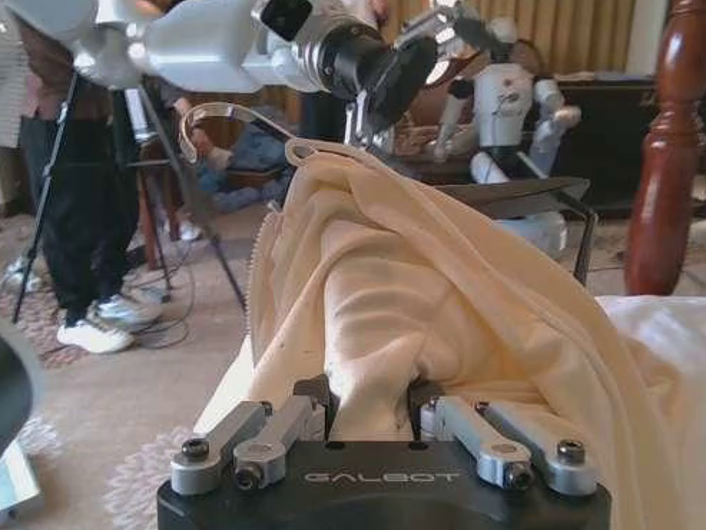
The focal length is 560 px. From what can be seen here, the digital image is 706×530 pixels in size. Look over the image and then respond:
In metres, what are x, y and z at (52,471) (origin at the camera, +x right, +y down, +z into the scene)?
(-0.753, 0.519, 1.373)

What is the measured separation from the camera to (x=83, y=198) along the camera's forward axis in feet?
5.780

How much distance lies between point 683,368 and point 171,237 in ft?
9.242

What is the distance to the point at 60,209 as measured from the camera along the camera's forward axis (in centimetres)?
174.7

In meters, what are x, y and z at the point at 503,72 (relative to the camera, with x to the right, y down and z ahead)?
(0.723, -0.930, 2.713)

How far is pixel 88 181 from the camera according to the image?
1.739 metres

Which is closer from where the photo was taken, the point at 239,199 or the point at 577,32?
the point at 239,199

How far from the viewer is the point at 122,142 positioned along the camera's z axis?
1760 millimetres

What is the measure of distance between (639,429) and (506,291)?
7.2 cm

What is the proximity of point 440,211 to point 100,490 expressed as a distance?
136.5 cm

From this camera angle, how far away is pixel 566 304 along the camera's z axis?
23.9 centimetres

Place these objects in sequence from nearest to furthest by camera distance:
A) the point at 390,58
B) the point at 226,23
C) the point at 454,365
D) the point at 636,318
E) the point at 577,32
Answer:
the point at 454,365
the point at 390,58
the point at 226,23
the point at 636,318
the point at 577,32

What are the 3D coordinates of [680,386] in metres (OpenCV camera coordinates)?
(0.350, 0.129, 0.607)

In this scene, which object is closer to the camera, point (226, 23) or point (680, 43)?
point (226, 23)

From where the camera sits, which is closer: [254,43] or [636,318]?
[254,43]

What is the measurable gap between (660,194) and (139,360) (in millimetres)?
1621

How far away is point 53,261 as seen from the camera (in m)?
1.839

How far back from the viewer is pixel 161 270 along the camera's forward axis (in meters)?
2.675

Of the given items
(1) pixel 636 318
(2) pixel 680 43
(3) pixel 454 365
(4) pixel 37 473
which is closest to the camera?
(3) pixel 454 365

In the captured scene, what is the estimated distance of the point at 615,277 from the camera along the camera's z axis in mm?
2610

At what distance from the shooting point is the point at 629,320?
0.755 metres

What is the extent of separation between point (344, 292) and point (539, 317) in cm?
7.8

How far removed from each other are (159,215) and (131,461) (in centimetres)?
188.3
